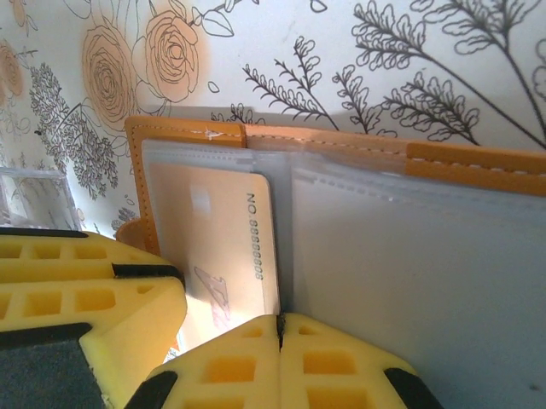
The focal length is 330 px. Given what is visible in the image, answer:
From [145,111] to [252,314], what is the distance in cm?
8.0

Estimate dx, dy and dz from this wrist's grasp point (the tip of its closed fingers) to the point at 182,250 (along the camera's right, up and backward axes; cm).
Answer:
(-3.4, 1.9, -2.2)

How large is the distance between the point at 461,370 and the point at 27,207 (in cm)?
29.0

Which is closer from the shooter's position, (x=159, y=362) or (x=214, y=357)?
(x=214, y=357)

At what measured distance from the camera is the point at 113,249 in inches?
4.59

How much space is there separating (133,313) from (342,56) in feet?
0.267

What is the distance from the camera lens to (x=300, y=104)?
0.261 feet

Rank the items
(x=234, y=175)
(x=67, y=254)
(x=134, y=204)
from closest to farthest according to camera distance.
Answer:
(x=234, y=175) → (x=67, y=254) → (x=134, y=204)

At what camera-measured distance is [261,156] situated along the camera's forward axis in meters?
0.082

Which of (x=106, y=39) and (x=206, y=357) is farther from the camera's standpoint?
(x=106, y=39)

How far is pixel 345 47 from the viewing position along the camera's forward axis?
0.069 metres

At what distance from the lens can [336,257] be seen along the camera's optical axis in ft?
0.249

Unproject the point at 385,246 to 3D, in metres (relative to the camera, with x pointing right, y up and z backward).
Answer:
(0.022, -0.009, -0.067)

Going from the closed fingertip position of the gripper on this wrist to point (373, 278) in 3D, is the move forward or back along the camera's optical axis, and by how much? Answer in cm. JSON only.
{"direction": "back", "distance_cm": 2.2}

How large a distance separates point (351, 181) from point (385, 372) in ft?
0.122

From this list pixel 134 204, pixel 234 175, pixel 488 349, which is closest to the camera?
pixel 488 349

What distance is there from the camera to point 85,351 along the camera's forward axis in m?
0.075

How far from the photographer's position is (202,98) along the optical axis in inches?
3.90

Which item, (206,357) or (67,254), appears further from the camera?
(67,254)

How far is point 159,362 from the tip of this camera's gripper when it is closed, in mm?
38

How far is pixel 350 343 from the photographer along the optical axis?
73 mm

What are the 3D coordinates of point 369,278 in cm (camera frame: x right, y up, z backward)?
(2.0, -1.6, -7.2)

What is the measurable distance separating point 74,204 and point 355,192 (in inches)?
6.91

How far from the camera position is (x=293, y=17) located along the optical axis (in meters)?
0.074

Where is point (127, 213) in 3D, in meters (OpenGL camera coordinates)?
(-0.067, -0.004, -0.151)

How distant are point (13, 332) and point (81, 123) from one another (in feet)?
0.356

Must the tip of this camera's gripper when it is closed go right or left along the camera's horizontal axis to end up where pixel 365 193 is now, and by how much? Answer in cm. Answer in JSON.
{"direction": "right", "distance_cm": 1.7}
